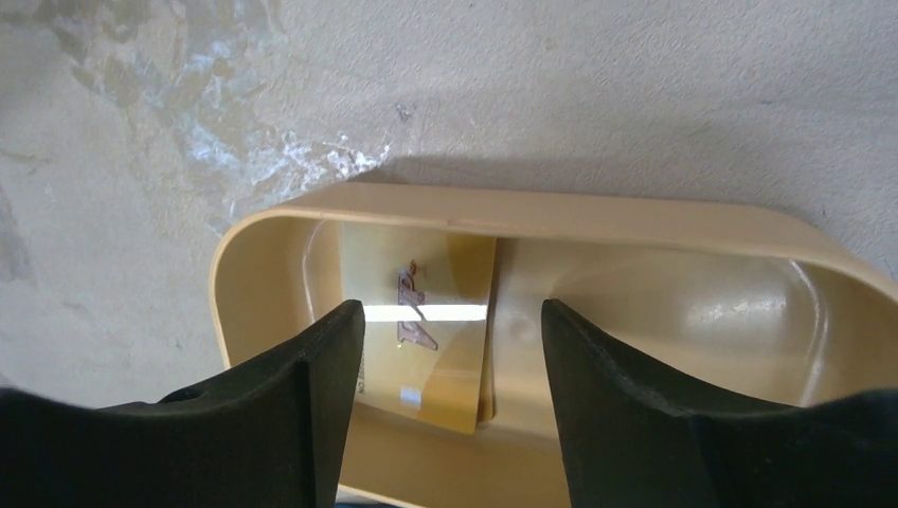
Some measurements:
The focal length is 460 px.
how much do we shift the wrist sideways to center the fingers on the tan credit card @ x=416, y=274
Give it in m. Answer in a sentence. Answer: Centering the tool tip on the tan credit card @ x=416, y=274 calls for a sideways translation of 0.012 meters left.
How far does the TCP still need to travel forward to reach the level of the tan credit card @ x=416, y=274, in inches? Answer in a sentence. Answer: The forward offset of the tan credit card @ x=416, y=274 from the gripper's fingertips along the tool axis is 0.5 inches.
